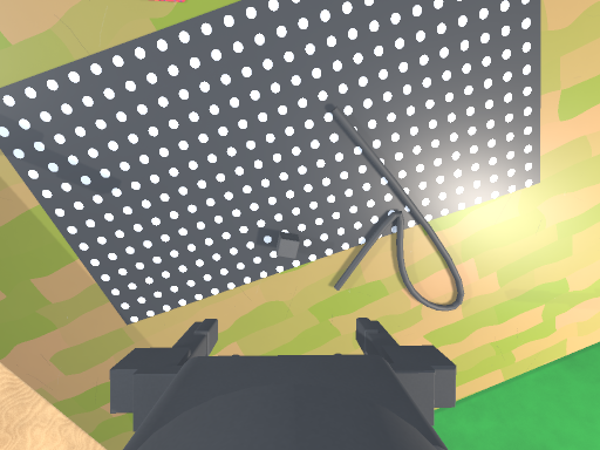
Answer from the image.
What's the 3D distance the point at (404, 117) to the cube at (287, 245)? (Unit: centimetres) Roughly is fine. Write numbers in words. Answer: sixteen centimetres
What's the spatial distance between the point at (455, 449) and the point at (389, 256)? (Unit: centimetres) Roughly is fine. Write numbers in words. Answer: forty-four centimetres
Does the point at (492, 216) or the point at (455, 449) sit farther from the camera? Answer: the point at (455, 449)
Distance from the point at (104, 314) to the point at (380, 191)? (Unit: centimetres) Roughly is fine. Write numbers in words. Answer: thirty-one centimetres
Work out whether the point at (404, 117) or the point at (104, 314) is the more distant one. Answer: the point at (104, 314)
If I'm looking through this camera, how far away is the cube at (287, 245)? (Unit: centimetres) Roughly is fine. Write numbers in words. Answer: twenty-seven centimetres
Can you estimate how far the point at (465, 137) is from the point at (492, 216)? (Unit: centimetres) Roughly is fine. Write numbers in words. Answer: nine centimetres
What distance separates the point at (465, 137) from the camera? (Unit: centimetres) Roughly is fine. Write numbers in words. Answer: twenty-seven centimetres
